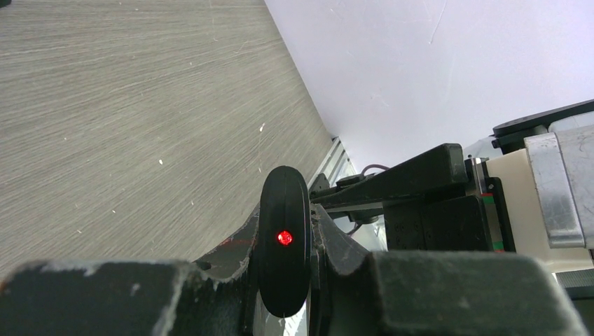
line length the surface at (513, 23) to the surface at (227, 17):
59 cm.
the surface at (102, 180) z-depth:
29 cm.
camera range to the surface at (513, 23):
63 cm.
the surface at (182, 206) observed depth:
36 cm.
greater camera distance (the surface at (151, 313), the surface at (315, 172)):
The surface at (315, 172).
